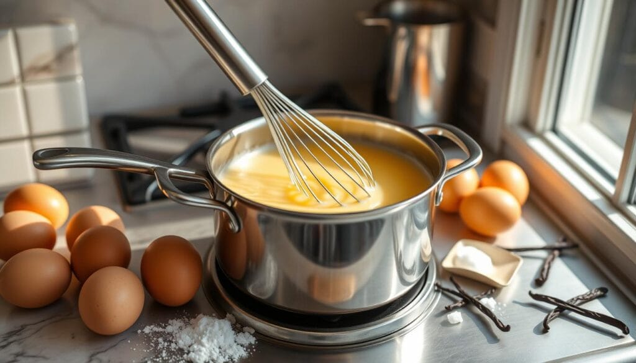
> narrower than 85 mm, the brown egg at [171, 270]? Answer yes or no.
Yes
> Work out how far the vanilla bean pod at [581, 311] is from the camera's viewpoint. Roughly is fine.
881 mm
> what is distance of the brown egg at [171, 270] to the camera
Roughly is fine.
856 mm
> Report the depth value at the small ceramic dish. Roughly is fine.
946 mm
